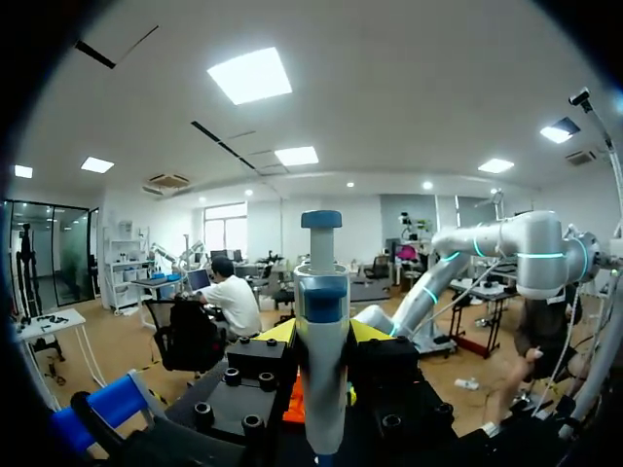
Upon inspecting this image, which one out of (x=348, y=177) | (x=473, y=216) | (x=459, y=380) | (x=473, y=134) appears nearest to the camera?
(x=459, y=380)

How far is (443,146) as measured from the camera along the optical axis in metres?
2.46

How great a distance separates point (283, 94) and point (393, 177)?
2967 millimetres

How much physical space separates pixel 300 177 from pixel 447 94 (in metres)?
3.02

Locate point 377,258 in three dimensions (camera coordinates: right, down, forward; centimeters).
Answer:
(131.1, 34.9, 471.8)

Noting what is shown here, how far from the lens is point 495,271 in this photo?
2.50 metres

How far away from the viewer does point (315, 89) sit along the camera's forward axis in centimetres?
153.1

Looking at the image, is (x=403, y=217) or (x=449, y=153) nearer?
(x=403, y=217)

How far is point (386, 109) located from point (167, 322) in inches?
108.20

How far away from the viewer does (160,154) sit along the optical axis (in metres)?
2.12

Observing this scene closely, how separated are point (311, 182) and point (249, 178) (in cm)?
129.1

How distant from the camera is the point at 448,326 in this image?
8.068 feet

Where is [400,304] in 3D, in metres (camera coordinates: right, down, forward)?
(1.595, 1.220, 3.825)

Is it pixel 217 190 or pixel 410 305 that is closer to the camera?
pixel 410 305

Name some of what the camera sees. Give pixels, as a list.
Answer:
- pipette (323,332)

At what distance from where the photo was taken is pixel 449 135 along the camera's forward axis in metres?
2.12

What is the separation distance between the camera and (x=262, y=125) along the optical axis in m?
2.07

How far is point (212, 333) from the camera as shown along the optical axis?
46.79 inches
